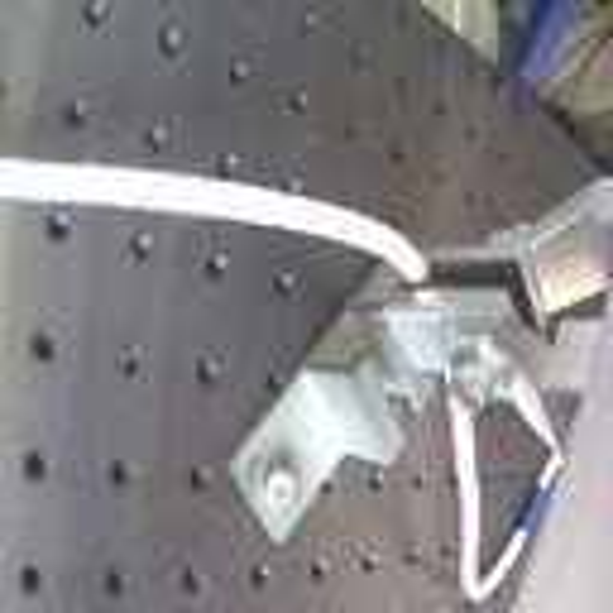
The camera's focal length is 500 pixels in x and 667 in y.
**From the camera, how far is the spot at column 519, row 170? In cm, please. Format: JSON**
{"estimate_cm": 25.5}

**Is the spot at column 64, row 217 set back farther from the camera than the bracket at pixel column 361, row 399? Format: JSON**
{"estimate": false}

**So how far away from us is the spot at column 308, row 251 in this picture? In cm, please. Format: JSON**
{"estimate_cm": 17.3}

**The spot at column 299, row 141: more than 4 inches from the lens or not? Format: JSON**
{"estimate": true}

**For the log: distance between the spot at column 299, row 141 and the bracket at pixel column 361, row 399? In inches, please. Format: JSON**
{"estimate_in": 2.8}

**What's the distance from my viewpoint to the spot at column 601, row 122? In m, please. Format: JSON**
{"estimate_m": 1.665}

